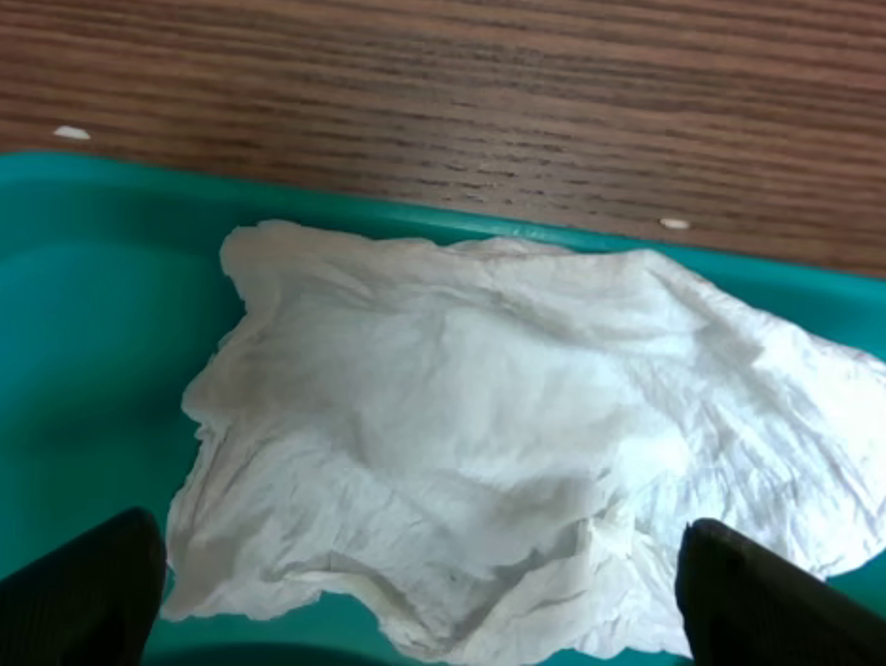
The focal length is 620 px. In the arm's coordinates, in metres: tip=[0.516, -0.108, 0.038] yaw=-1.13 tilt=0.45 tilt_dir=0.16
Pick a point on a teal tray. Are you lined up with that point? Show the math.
Teal tray: pixel (27, 305)
Going straight down, the gripper lands at: (401, 495)
Error right in the image: about -0.074 m
Error up in the image: about 0.036 m
Image right, in the arm's axes = (cos(yaw), sin(yaw)) = (cos(-1.13), sin(-1.13)) = (0.427, -0.904)
Image up, in the arm's axes = (-sin(yaw), cos(yaw)) = (0.904, 0.427)
Move = error right * image right + error up * image up = -0.074 * (0.427, -0.904) + 0.036 * (0.904, 0.427) = (0.001, 0.082) m
Goal = tip + move = (0.516, -0.108) + (0.001, 0.082) = (0.517, -0.026) m
Length of the move = sqrt(0.001^2 + 0.082^2) = 0.082 m
Lined up (within 0.02 m)? 0.082 >= 0.02, so no
